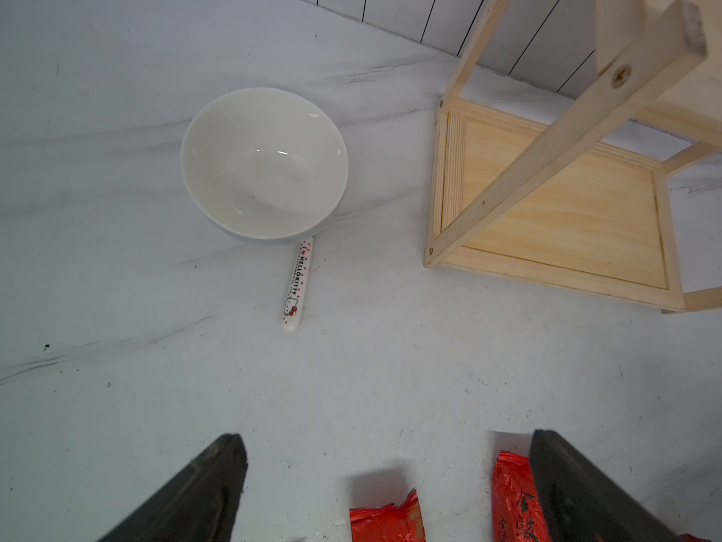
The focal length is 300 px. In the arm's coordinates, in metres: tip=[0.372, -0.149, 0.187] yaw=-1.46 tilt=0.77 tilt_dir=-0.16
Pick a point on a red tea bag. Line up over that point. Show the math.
Red tea bag: pixel (389, 524)
Where the gripper would land: (327, 392)
Error right in the image ≈ 0.046 m
Error up in the image ≈ -0.086 m
Image right, in the arm's axes = (cos(yaw), sin(yaw)) = (cos(-1.46), sin(-1.46)) = (0.111, -0.994)
Image up, in the arm's axes = (-sin(yaw), cos(yaw)) = (0.994, 0.111)
Move = error right × image right + error up × image up = 0.046 × (0.111, -0.994) + (-0.086) × (0.994, 0.111) = (-0.080, -0.055) m
Target = tip + move = (0.372, -0.149) + (-0.080, -0.055) = (0.292, -0.204) m
Distance to move = √((-0.080)² + (-0.055)²) = 0.097 m
Lined up before the move (within 0.02 m)? 0.097 ≥ 0.02, so no
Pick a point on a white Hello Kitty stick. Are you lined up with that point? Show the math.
White Hello Kitty stick: pixel (293, 307)
Where the gripper would land: (327, 392)
Error right in the image ≈ -0.033 m
Error up in the image ≈ 0.064 m
Image right, in the arm's axes = (cos(yaw), sin(yaw)) = (cos(-1.46), sin(-1.46)) = (0.111, -0.994)
Image up, in the arm's axes = (-sin(yaw), cos(yaw)) = (0.994, 0.111)
Move = error right × image right + error up × image up = -0.033 × (0.111, -0.994) + 0.064 × (0.994, 0.111) = (0.060, 0.040) m
Target = tip + move = (0.372, -0.149) + (0.060, 0.040) = (0.432, -0.109) m
Distance to move = √(0.060² + 0.040²) = 0.072 m
Lined up (within 0.02 m)? 0.072 ≥ 0.02, so no
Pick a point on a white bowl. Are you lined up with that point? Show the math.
White bowl: pixel (263, 149)
Where the gripper would land: (327, 392)
Error right in the image ≈ -0.068 m
Error up in the image ≈ 0.193 m
Image right, in the arm's axes = (cos(yaw), sin(yaw)) = (cos(-1.46), sin(-1.46)) = (0.111, -0.994)
Image up, in the arm's axes = (-sin(yaw), cos(yaw)) = (0.994, 0.111)
Move = error right × image right + error up × image up = -0.068 × (0.111, -0.994) + 0.193 × (0.994, 0.111) = (0.184, 0.089) m
Target = tip + move = (0.372, -0.149) + (0.184, 0.089) = (0.556, -0.060) m
Distance to move = √(0.184² + 0.089²) = 0.204 m
Lined up (within 0.02 m)? 0.204 ≥ 0.02, so no
